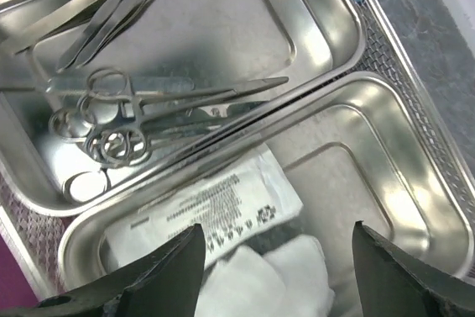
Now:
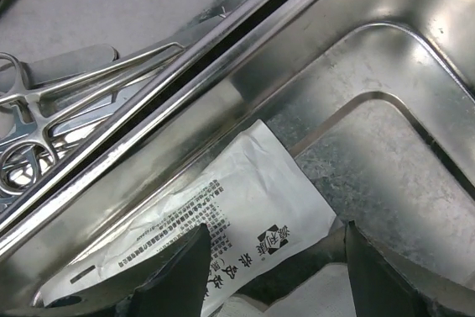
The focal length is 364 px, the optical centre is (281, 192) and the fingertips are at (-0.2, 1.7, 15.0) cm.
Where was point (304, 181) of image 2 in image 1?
[287, 183]
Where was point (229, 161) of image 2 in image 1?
[244, 165]
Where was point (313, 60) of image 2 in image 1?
[308, 118]
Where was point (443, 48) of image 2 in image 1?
[377, 128]
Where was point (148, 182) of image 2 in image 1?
[193, 174]
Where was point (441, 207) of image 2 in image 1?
[364, 211]
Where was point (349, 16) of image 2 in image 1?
[333, 100]
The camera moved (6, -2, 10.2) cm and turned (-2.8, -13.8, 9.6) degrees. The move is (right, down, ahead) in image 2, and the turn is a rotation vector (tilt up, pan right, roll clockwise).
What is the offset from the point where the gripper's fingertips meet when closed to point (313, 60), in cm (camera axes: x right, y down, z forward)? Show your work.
In image 1: (308, 118)
Lens distortion: small
Without the rotation = (308, 118) rotated by (2.8, 13.8, -9.6) degrees = (385, 84)
Disparity in x = 385 - 313 = 72 px
Pixels from centre = 385 - 281 = 104 px
Depth = (focal length · move right - pixels from centre · move ahead) / disparity = (364 · 6 - 104 · 10.2) / 72 = (2184 - 1060.8) / 72 = 1123.2 / 72 = 15.6 cm
Right of the camera = (x - centre x) · depth / focal length = (313 - 281) · 15.6 / 364 = 1.4 cm
Down from the camera = (y - centre y) · depth / focal length = (60 - 192) · 15.6 / 364 = -5.7 cm
From the fingertips = (right, down, depth) - fingertips = (1.4, -5.7, 15.6) - (-0.2, 1.7, 15.0) = (1.6, -7.4, 0.6) cm
Between the fingers? no
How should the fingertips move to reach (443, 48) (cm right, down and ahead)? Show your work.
In image 1: (377, 128)
Lens distortion: small, but there's too little parallax to triangulate reliably
Estimated depth ≈ 14.6 cm
Right of the camera = (x - centre x) · depth / focal length = (443 - 281) · 14.6 / 364 = 6.5 cm
Down from the camera = (y - centre y) · depth / focal length = (48 - 192) · 14.6 / 364 = -5.8 cm
From the fingertips = (right, down, depth) - fingertips = (6.5, -5.8, 14.6) - (-0.2, 1.7, 15.0) = (6.7, -7.5, -0.4) cm
Between the fingers? no
